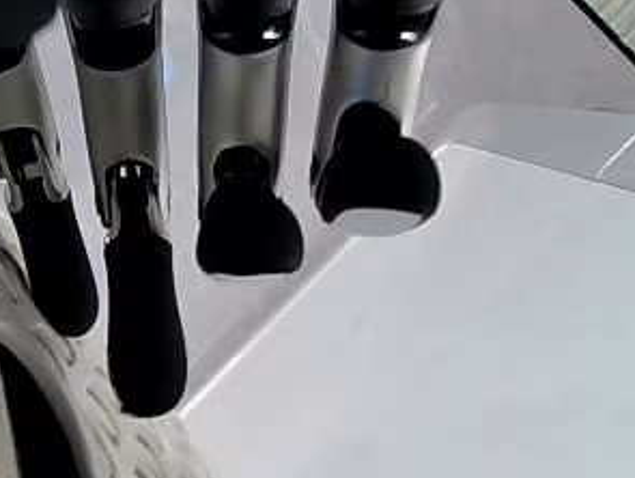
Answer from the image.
Operator: How far back from the lens is the spot at column 422, row 37? [m] Just the number.
Robot: 0.115
Operator: Is it the case that the spot at column 9, row 476 lies farther from the camera than the spot at column 401, row 123? Answer yes or no.
Robot: no
Operator: Length of the straight line joining the spot at column 422, row 37 and the spot at column 401, row 123? [m] Just the number.
Robot: 0.013
Operator: What's the 3D distance the spot at column 33, row 93 to the spot at column 261, row 82? [m] Just the number.
Robot: 0.040
Operator: Along the viewing direction, how far away is the spot at column 321, row 188? [m] Just the number.
Robot: 0.112
Operator: depth from camera for the spot at column 5, row 35
[m] Just the number.
Robot: 0.068
Operator: Where along the depth axis is the spot at column 33, row 93, counting from the camera? [m] Just the number.
Robot: 0.117
Operator: Could you tell me how far apart the spot at column 321, row 188 and the spot at column 5, row 35 really are? [m] Just the number.
Robot: 0.056
